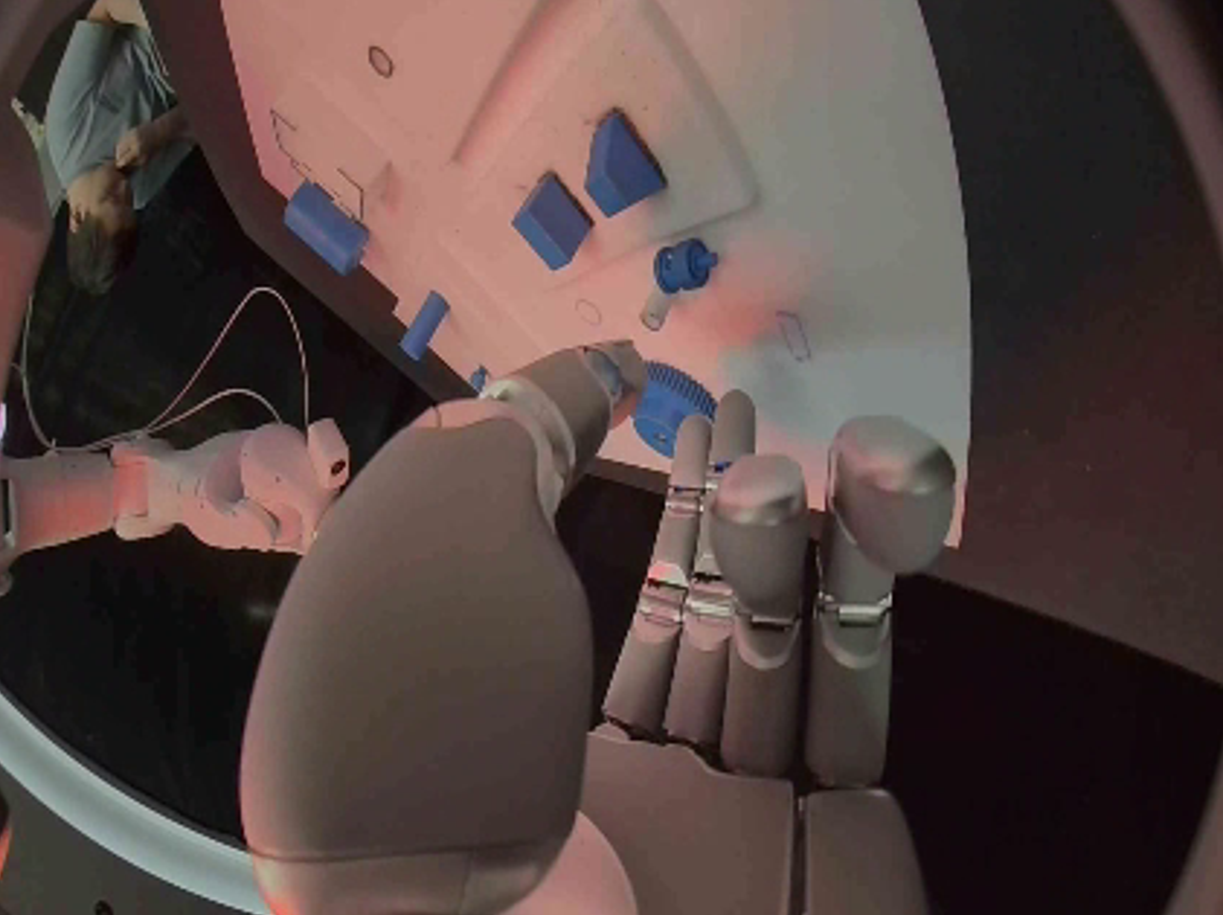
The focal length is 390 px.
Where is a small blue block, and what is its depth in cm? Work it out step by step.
Location: (550, 219)
Edges: (530, 195), (575, 248)
Span in the image = √((575 - 530)² + (248 - 195)²) = 70 px
Actual span ≈ 2.1 cm
Distance = focal length × actual span / span in the image = 390 × 2.1 / 70 = 11.7 cm
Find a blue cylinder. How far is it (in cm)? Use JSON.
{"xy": [434, 306], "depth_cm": 22.9}
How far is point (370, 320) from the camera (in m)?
0.441
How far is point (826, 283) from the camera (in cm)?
9.9
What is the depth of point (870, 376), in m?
0.114
